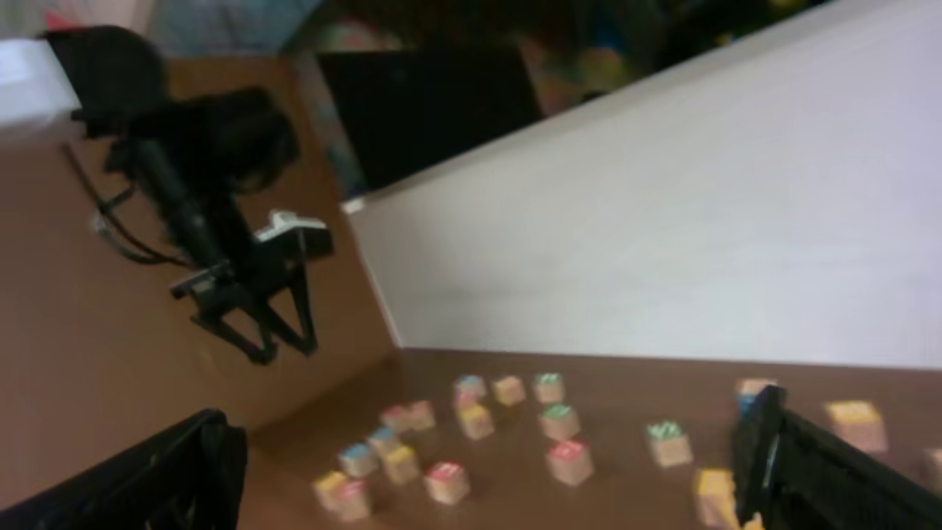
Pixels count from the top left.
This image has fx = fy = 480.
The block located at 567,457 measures 4.4 cm across.
